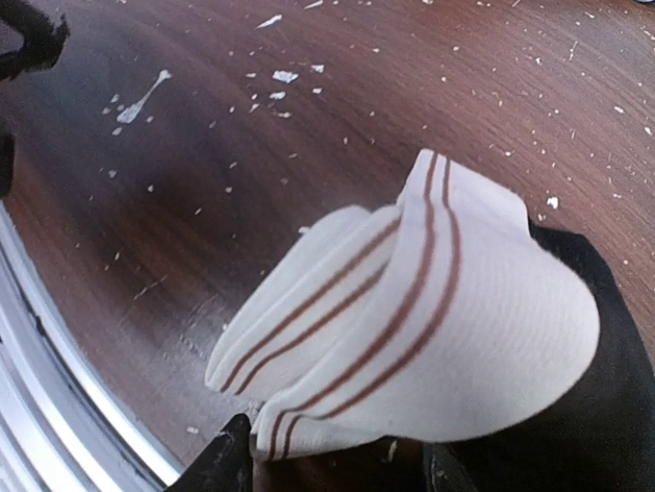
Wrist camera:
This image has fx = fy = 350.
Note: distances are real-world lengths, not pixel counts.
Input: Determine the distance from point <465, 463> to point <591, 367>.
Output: 6.9 cm
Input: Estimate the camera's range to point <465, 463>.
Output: 6.3 cm
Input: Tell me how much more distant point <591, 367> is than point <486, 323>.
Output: 2.2 cm
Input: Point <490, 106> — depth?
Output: 12.0 cm
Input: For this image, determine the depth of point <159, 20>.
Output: 15.0 cm
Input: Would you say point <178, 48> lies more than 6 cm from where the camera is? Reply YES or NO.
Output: YES
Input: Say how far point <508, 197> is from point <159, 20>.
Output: 18.9 cm
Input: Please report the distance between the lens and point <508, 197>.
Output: 10.4 cm
